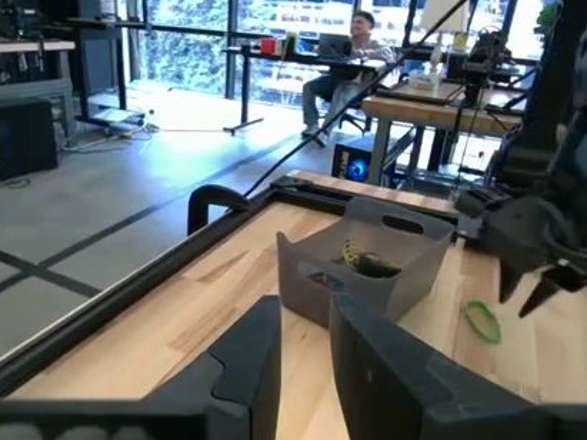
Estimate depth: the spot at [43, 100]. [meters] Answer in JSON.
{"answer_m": 3.09}
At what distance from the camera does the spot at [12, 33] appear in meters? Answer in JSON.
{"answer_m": 3.31}
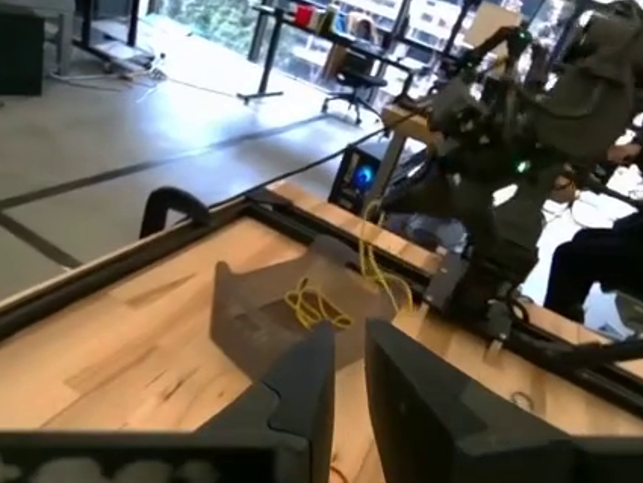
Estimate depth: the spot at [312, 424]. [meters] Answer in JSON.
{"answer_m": 0.06}
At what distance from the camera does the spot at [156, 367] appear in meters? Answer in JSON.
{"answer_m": 0.45}
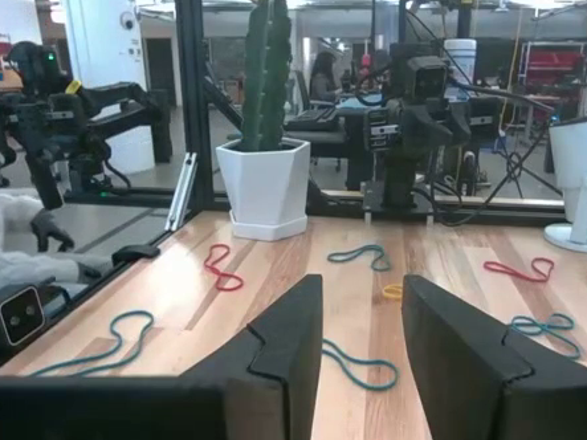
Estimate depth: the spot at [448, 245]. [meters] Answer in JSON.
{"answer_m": 0.64}
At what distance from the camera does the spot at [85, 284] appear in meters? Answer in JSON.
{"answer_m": 0.56}
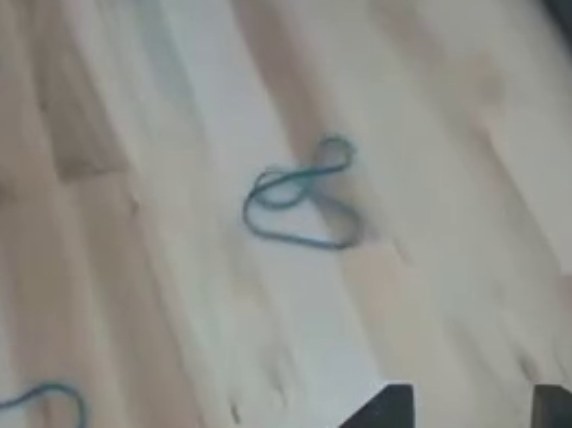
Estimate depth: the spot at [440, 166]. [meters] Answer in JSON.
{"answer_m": 0.45}
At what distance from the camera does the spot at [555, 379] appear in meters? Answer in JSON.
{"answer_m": 0.38}
